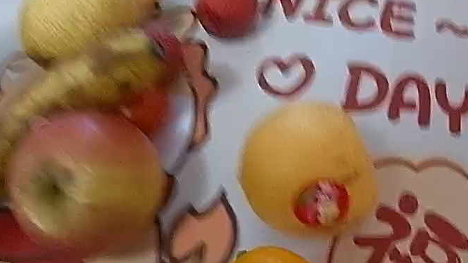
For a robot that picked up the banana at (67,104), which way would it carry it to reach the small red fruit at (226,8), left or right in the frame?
Right
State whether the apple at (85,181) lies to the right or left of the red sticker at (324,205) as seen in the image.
Left
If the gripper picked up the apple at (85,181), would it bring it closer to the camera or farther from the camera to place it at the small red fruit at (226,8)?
Farther
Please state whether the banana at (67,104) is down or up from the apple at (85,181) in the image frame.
Up
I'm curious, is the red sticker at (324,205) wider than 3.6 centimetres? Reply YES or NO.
NO
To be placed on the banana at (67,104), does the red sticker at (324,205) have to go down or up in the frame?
Up
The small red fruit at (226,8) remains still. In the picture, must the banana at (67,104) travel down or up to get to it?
Up
